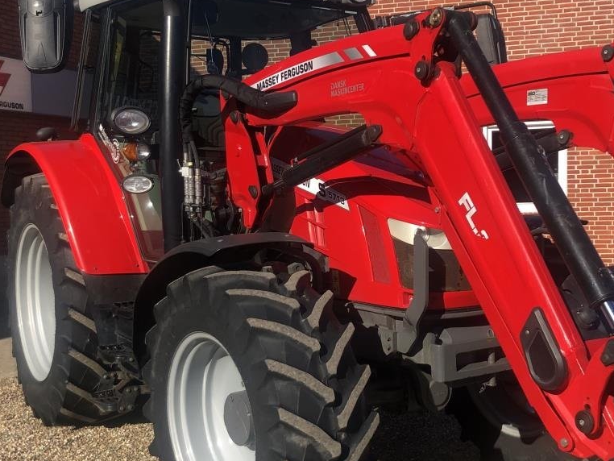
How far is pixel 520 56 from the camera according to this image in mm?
10676

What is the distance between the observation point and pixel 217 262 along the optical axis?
309 centimetres

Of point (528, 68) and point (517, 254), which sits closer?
point (517, 254)

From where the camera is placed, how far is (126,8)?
13.6 ft

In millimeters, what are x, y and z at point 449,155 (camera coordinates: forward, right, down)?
(2522, 478, -250)

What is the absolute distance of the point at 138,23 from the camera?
419cm

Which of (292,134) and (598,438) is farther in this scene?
(292,134)

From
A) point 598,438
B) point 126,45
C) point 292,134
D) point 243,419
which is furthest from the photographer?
point 126,45

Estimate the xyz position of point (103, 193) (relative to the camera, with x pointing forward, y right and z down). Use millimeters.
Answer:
(4177, -1074, -196)

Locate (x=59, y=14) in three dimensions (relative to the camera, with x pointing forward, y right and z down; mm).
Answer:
(3496, -1078, -946)

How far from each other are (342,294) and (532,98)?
1188 mm

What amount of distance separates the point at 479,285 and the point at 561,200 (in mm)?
412

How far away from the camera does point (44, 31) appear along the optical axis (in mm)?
3481

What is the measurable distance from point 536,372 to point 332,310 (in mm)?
790

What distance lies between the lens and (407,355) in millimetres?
2788

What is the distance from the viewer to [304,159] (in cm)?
327

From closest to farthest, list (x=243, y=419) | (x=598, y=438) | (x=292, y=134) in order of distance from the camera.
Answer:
(x=598, y=438) → (x=243, y=419) → (x=292, y=134)

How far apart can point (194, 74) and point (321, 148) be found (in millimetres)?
900

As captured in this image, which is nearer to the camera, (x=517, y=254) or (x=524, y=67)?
(x=517, y=254)

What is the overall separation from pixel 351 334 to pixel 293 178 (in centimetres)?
87

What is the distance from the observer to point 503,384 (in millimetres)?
3309

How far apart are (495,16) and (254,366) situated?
1973 millimetres

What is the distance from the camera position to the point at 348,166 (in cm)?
326
